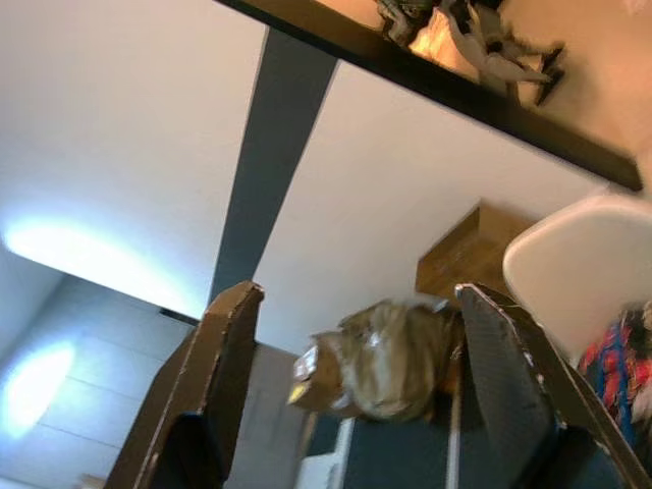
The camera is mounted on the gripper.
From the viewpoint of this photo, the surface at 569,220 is 19.7 in away.
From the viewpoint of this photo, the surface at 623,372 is 20.6 in away.
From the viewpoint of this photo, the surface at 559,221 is 20.2 in away.
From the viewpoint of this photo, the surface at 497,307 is 3.5 in away.
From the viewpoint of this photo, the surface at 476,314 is 3.9 in away.
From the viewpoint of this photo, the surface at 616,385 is 21.2 in away.
